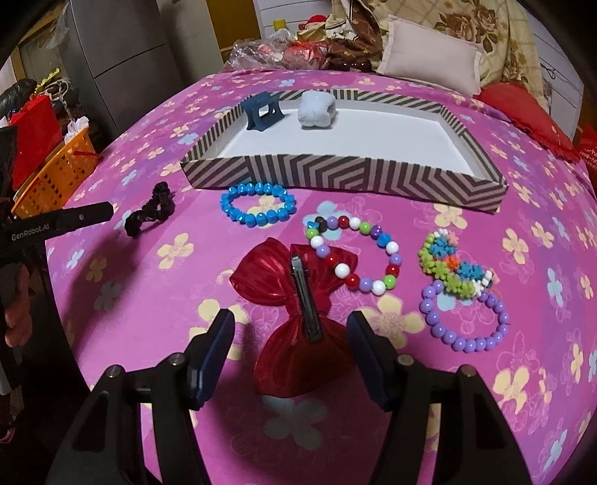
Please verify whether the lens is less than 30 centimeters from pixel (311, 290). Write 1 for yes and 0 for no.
1

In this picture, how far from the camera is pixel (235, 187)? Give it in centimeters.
21.2 centimeters

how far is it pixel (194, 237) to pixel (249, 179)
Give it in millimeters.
73 millimeters

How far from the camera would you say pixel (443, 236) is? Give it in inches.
5.6 inches

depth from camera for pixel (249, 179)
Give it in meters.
0.205 meters

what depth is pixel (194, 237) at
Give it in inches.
7.6 inches

